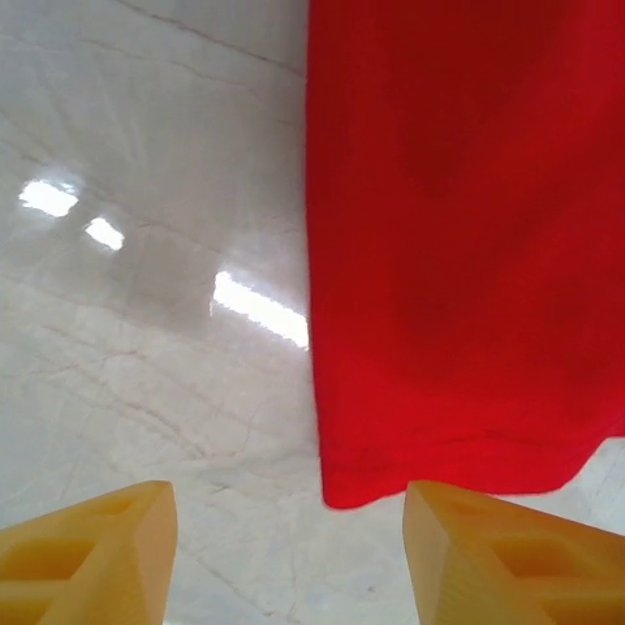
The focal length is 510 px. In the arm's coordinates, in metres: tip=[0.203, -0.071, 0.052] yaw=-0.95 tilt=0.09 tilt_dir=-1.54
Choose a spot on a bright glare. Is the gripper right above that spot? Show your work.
Bright glare: at (233, 296)
Going straight down, the gripper lands at: (276, 381)
Gap right in the image ~ -0.010 m
Gap up in the image ~ 0.024 m
Image right, in the arm's axes = (cos(yaw), sin(yaw)) = (cos(-0.95), sin(-0.95)) = (0.582, -0.813)
Image up, in the arm's axes = (-sin(yaw), cos(yaw)) = (0.813, 0.582)
Move = gap right * image right + gap up * image up = -0.010 * (0.582, -0.813) + 0.024 * (0.813, 0.582) = (0.014, 0.022) m
Goal = tip + move = (0.203, -0.071) + (0.014, 0.022) = (0.217, -0.049) m
Distance to move = sqrt(0.014**2 + 0.022**2) = 0.026 m
Lined up (within 0.02 m)? 0.026 >= 0.02, so no
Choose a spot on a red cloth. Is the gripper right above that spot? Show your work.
Red cloth: at (508, 152)
Going straight down, the gripper lands at: (276, 381)
Gap right in the image ~ 0.045 m
Gap up in the image ~ 0.055 m
Image right, in the arm's axes = (cos(yaw), sin(yaw)) = (cos(-0.95), sin(-0.95)) = (0.582, -0.813)
Image up, in the arm's axes = (-sin(yaw), cos(yaw)) = (0.813, 0.582)
Move = gap right * image right + gap up * image up = 0.045 * (0.582, -0.813) + 0.055 * (0.813, 0.582) = (0.071, -0.005) m
Goal = tip + move = (0.203, -0.071) + (0.071, -0.005) = (0.274, -0.076) m
Distance to move = sqrt(0.071**2 + (-0.005)**2) = 0.071 m
Lined up (within 0.02 m)? 0.071 >= 0.02, so no
